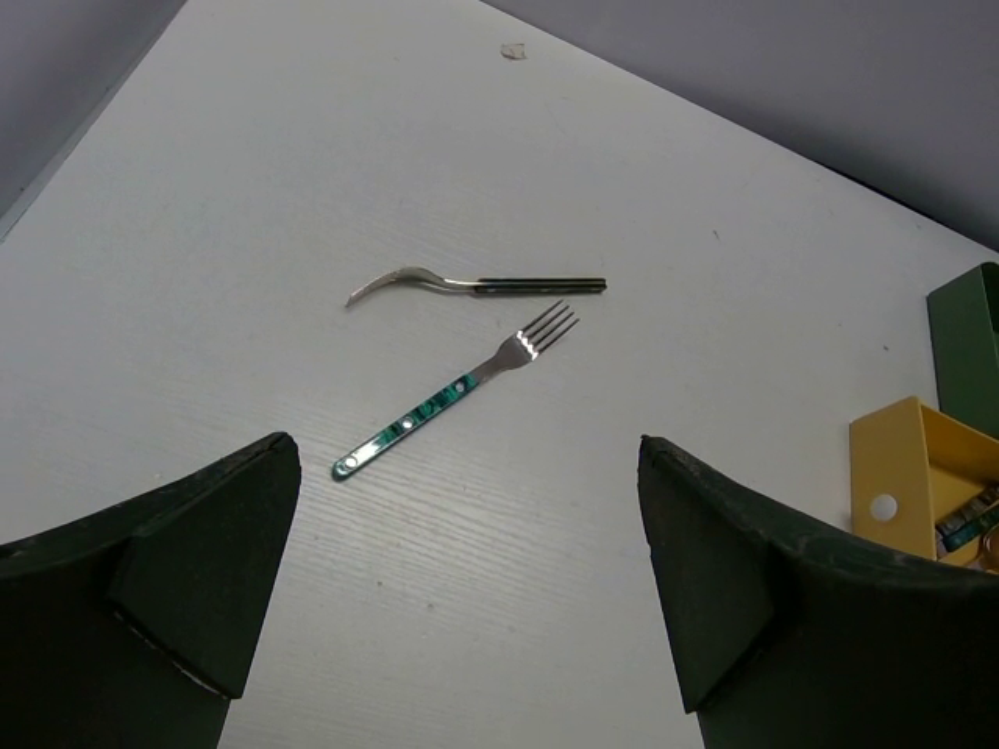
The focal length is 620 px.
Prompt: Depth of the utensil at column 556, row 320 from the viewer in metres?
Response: 0.491

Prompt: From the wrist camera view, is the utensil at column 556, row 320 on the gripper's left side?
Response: no

